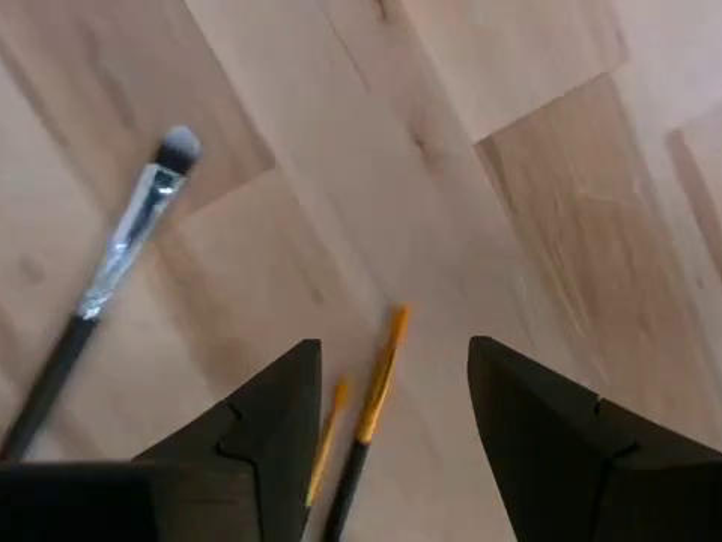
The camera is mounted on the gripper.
Compared with the fingertips, the silver-ferruled brush at column 113, row 271 sits off to the side by 7.2 centimetres left.
In the pointing direction, the distance still to close between the jaws and the silver-ferruled brush at column 113, row 271 is 1.8 centimetres.
Looking through the wrist camera, the vertical separation between the gripper's forward line and the silver-ferruled brush at column 113, row 271 is 1.3 centimetres up.
